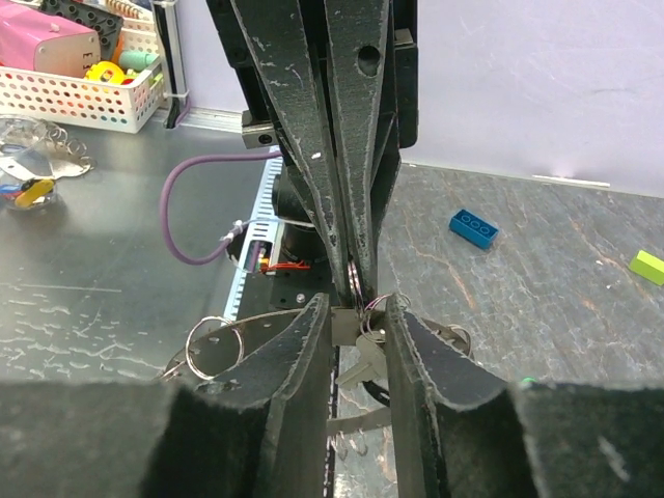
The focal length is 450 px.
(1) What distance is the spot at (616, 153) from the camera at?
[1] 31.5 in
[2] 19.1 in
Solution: 1
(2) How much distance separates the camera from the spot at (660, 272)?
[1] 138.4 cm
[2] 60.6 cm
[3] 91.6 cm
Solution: 2
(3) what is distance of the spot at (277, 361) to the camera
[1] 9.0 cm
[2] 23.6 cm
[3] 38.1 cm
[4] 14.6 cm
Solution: 1
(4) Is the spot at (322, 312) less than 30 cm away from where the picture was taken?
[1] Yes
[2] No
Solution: 1
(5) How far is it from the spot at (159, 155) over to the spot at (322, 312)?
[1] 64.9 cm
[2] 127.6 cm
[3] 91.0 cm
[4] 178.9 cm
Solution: 1
